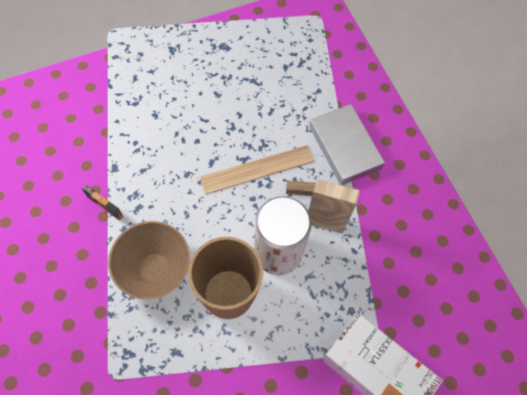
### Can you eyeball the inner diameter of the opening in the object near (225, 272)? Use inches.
3.1

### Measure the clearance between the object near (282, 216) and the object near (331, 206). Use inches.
0.9

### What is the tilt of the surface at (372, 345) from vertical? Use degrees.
90

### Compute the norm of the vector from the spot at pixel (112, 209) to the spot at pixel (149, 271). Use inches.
3.8

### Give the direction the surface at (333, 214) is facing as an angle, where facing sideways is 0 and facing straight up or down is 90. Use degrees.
0

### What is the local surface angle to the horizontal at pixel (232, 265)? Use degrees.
84

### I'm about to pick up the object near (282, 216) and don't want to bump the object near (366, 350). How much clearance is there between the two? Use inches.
3.8

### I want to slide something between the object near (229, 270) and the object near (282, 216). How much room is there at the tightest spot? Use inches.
0.5

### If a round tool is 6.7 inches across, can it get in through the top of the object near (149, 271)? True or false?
False.

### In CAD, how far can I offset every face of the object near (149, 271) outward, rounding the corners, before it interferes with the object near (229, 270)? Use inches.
0.6

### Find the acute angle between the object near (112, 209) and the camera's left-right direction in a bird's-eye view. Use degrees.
36

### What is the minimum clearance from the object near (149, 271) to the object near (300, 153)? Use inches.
3.4

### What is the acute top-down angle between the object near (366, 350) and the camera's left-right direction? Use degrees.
40

